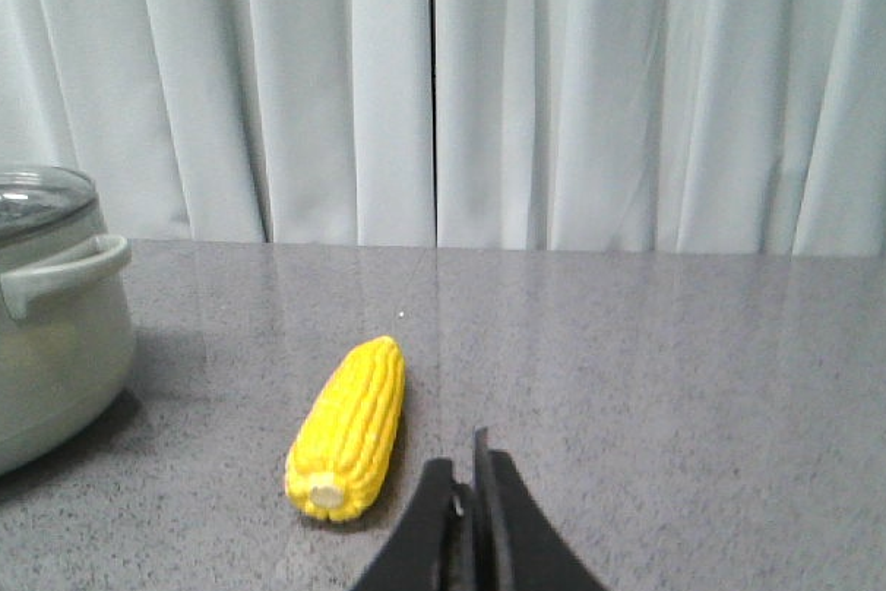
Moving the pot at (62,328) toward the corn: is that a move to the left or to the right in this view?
right
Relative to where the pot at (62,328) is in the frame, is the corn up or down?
down
